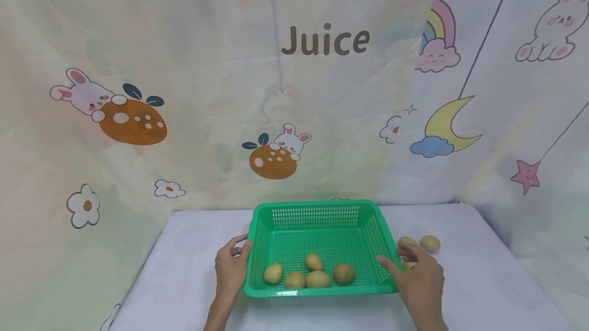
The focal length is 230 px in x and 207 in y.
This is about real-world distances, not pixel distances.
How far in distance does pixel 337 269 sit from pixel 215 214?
0.455m

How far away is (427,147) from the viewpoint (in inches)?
24.41

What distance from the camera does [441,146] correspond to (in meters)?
0.611

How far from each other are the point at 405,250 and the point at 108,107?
70.2 cm

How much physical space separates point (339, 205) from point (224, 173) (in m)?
0.345

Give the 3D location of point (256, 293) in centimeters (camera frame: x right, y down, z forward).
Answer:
(-8.0, 30.0, 49.6)

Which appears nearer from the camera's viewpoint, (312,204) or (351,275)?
(351,275)

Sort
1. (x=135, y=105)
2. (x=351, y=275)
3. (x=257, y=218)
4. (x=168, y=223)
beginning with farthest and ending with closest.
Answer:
1. (x=168, y=223)
2. (x=257, y=218)
3. (x=351, y=275)
4. (x=135, y=105)

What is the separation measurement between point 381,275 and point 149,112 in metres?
0.686

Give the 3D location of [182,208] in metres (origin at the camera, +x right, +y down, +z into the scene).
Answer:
(-0.374, 0.159, 0.790)

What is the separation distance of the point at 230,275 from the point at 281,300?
0.495 ft

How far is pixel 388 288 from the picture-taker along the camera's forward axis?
0.551 m

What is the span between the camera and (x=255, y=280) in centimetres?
51.9

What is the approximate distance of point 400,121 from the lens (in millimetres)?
572

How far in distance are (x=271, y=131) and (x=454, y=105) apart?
0.439 m

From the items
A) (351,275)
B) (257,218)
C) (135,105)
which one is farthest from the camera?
(257,218)

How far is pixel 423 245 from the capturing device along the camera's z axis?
0.624 m

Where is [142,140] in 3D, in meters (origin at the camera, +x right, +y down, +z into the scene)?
(-0.362, -0.066, 0.561)

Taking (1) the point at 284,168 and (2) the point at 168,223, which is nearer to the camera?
(1) the point at 284,168

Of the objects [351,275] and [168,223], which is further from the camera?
[168,223]

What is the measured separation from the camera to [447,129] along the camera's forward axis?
0.576 m

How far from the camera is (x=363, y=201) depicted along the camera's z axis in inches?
26.33

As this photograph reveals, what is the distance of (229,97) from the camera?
50.9 centimetres
